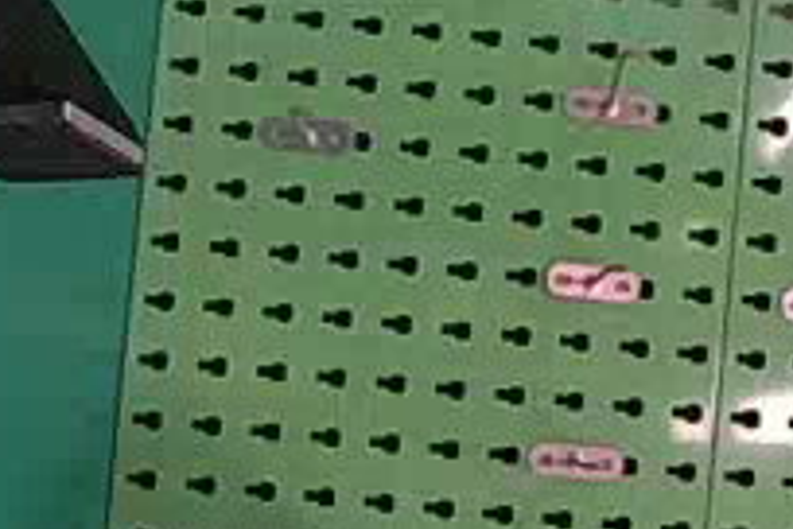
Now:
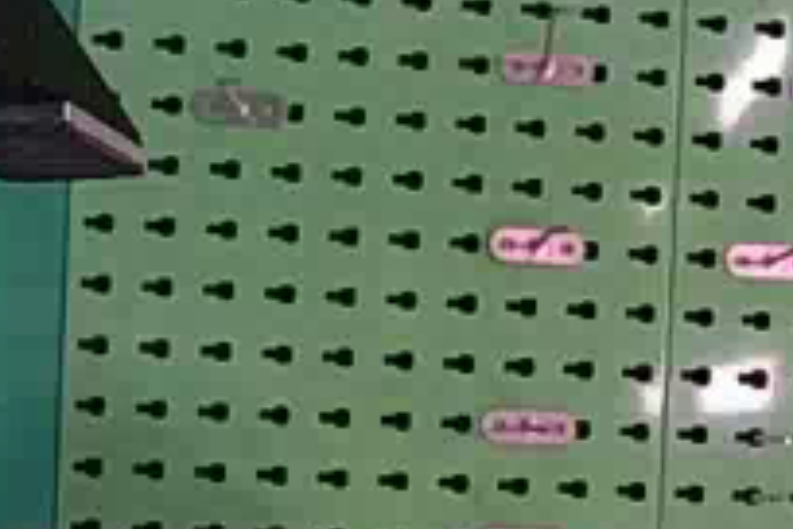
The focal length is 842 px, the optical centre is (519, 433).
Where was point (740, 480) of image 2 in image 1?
[785, 525]
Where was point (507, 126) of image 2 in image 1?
[568, 163]
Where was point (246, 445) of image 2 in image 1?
[295, 466]
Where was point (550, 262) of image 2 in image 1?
[604, 299]
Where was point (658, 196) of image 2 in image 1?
[716, 237]
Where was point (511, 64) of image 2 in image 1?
[574, 101]
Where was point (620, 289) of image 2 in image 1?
[673, 329]
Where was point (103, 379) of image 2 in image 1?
[161, 394]
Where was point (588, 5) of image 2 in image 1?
[655, 47]
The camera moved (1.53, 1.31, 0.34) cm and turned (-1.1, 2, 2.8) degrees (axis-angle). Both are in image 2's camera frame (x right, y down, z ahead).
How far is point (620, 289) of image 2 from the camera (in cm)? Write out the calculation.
In image 1: (673, 329)
Lens distortion: small
Without the rotation = (673, 329) rotated by (1.1, -2, -2.8) degrees = (638, 307)
Disparity in x = 638 - 620 = 18 px
Pixels from centre = 638 - 519 = 119 px
Depth = (focal length * move right - pixels from centre * move ahead) / disparity = (842 * 1.53 - 119 * 0.34) / 18 = (1288.26 - 40.46) / 18 = 1247.8 / 18 = 69.3 cm
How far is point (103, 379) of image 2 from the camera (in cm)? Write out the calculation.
In image 1: (161, 394)
Lens distortion: small
Without the rotation = (161, 394) rotated by (1.1, -2, -2.8) degrees = (124, 396)
Disparity in x = 124 - 103 = 21 px
Pixels from centre = 124 - 519 = -395 px
Depth = (focal length * move right - pixels from centre * move ahead) / disparity = (842 * 1.53 - (-395) * 0.34) / 21 = (1288.26 - (-134.3)) / 21 = 1422.56 / 21 = 67.7 cm
